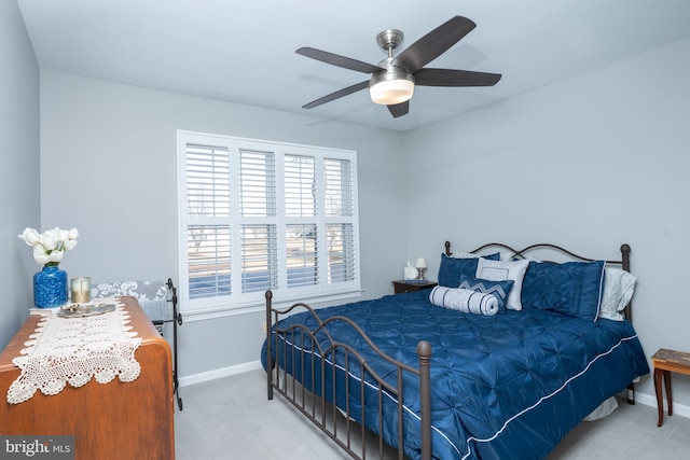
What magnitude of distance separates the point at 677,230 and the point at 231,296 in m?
3.67

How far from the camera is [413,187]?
474 centimetres

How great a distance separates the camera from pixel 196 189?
11.3 ft

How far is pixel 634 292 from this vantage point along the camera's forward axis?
285 centimetres

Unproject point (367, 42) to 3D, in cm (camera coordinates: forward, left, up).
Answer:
(252, -15, 128)

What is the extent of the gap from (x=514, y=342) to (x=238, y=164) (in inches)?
112

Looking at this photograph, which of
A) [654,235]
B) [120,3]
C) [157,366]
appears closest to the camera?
[157,366]

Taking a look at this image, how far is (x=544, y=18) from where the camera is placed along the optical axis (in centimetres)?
230

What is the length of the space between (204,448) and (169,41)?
105 inches

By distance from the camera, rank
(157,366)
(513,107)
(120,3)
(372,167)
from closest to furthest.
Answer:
(157,366) → (120,3) → (513,107) → (372,167)

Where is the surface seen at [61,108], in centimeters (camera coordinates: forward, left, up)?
(289, 223, 96)

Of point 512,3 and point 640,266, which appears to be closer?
point 512,3

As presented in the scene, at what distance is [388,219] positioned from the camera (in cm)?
468

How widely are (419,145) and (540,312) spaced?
2.56m

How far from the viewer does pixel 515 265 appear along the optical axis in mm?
3105

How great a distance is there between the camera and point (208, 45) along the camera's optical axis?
2.54 metres

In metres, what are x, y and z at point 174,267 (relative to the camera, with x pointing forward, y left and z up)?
(3.32, 1.55, -0.34)

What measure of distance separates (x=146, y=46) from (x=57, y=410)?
2.38 metres

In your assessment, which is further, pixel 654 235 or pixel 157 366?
pixel 654 235

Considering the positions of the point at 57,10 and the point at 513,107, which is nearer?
the point at 57,10

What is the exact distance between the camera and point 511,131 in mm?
3645

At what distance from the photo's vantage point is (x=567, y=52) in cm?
274

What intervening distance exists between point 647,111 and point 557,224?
106 cm
